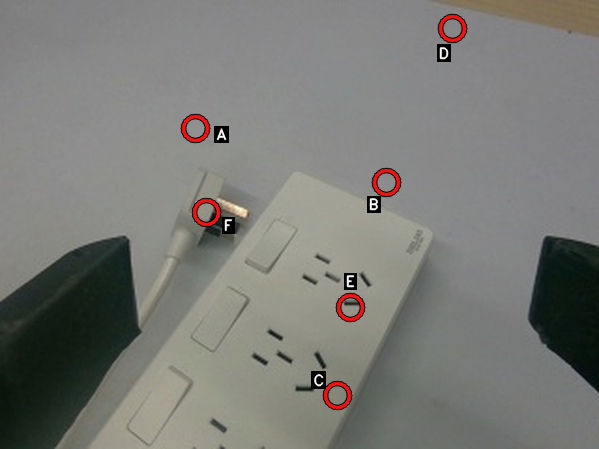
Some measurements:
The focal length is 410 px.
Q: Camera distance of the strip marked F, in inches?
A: Approx. 8.4 in
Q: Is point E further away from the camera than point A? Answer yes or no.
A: No
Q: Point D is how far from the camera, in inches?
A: Approx. 13.0 in
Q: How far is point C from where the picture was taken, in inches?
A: Approx. 6.7 in
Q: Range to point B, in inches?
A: Approx. 10.0 in
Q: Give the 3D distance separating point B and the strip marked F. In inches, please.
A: Approx. 4.4 in
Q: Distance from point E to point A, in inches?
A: Approx. 6.9 in
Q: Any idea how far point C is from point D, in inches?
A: Approx. 11.8 in
